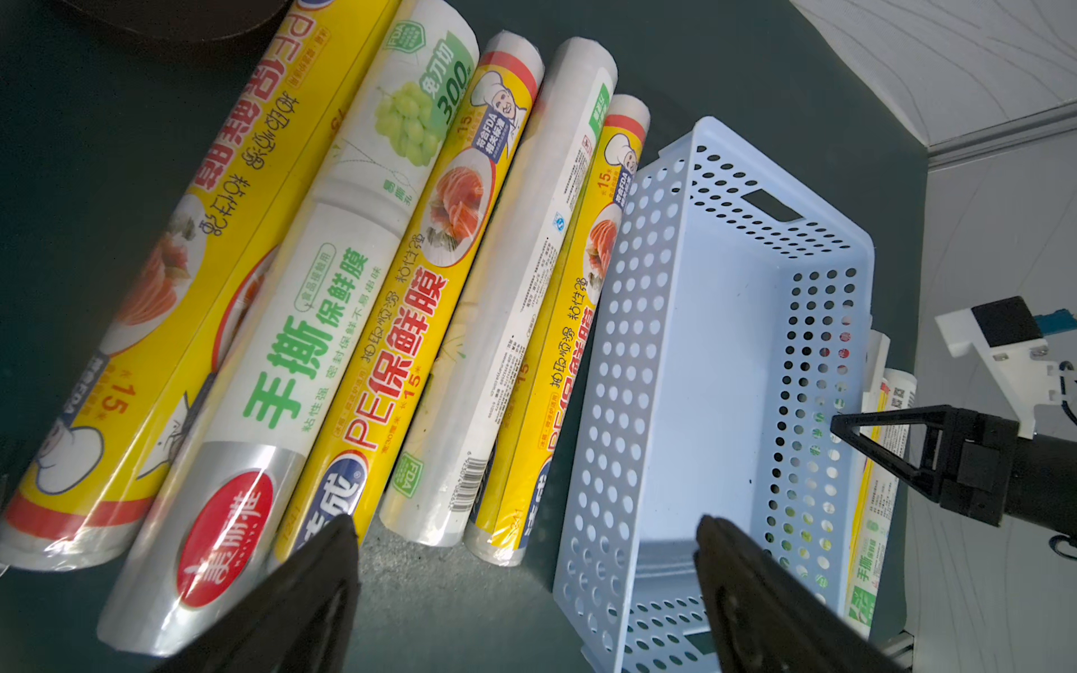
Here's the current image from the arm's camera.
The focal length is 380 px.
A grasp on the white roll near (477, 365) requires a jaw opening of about 45mm.
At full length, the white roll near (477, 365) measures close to 303mm.
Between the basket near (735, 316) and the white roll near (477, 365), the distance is 292mm.
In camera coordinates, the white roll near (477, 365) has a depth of 211mm.
